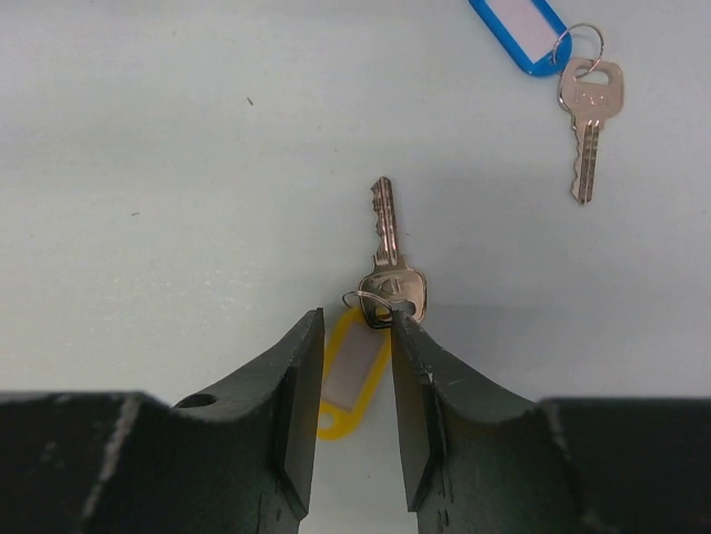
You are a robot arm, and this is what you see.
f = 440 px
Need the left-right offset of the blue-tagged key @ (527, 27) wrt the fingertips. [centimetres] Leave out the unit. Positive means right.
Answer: +6.3
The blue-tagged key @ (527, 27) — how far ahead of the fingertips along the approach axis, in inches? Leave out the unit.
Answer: 3.4
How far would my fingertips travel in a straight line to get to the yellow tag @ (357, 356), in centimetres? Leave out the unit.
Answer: 1.7
